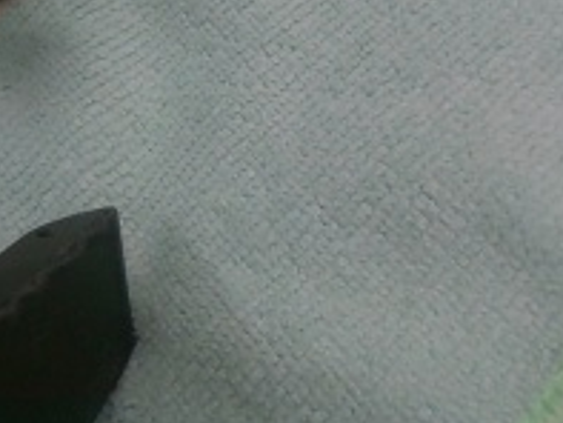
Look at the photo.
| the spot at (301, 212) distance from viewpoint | 9.4 centimetres |
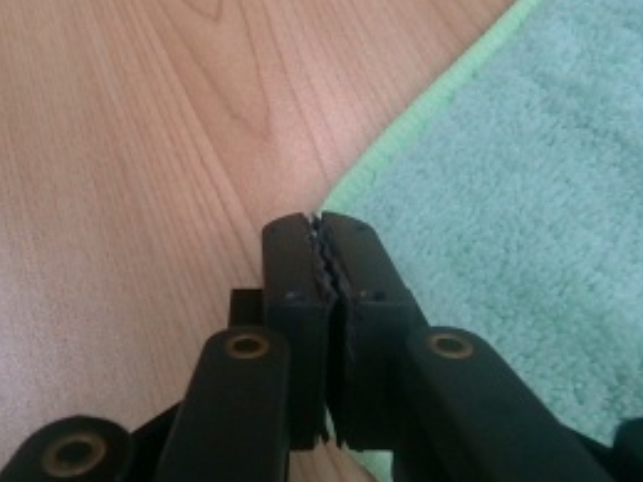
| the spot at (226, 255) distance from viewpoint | 12.5 centimetres |
